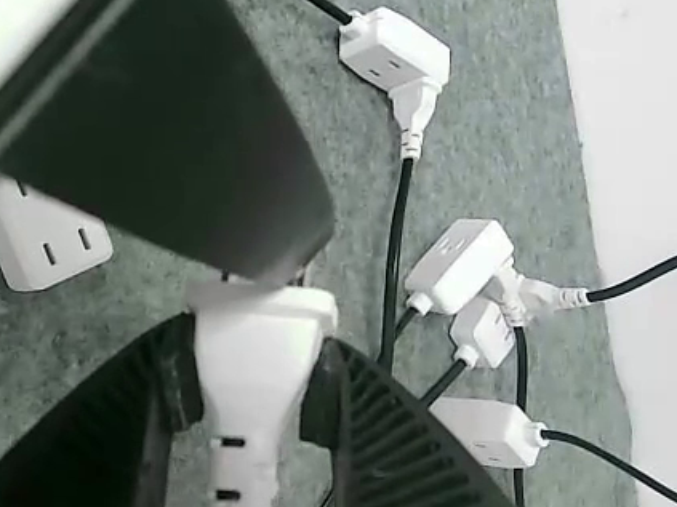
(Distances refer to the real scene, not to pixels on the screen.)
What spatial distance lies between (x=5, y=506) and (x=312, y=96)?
0.261 meters

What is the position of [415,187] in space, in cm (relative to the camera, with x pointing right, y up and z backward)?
(3.9, 3.3, -36.8)

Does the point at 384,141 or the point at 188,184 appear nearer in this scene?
the point at 188,184

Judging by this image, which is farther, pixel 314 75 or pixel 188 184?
pixel 314 75

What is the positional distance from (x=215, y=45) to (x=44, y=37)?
1.7 centimetres

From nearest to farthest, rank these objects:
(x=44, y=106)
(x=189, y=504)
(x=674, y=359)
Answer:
(x=44, y=106), (x=189, y=504), (x=674, y=359)

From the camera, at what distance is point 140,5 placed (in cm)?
6.0

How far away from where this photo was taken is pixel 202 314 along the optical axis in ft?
0.394

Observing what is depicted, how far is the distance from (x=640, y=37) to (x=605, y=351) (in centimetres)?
20.1

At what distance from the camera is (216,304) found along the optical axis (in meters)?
0.121

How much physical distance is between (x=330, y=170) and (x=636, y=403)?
299 millimetres

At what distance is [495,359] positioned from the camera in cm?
37.4

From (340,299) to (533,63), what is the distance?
0.223 m

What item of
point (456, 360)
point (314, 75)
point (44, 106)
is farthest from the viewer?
point (456, 360)

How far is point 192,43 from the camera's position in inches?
2.59

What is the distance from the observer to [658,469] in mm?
499

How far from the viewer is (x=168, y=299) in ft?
0.873

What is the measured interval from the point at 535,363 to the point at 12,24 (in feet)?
1.343

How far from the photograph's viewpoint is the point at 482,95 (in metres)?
0.412

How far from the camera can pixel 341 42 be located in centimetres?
32.9

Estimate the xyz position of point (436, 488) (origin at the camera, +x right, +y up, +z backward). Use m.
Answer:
(0.012, -0.030, -0.093)

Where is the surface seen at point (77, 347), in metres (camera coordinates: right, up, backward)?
(-0.088, -0.032, -0.241)
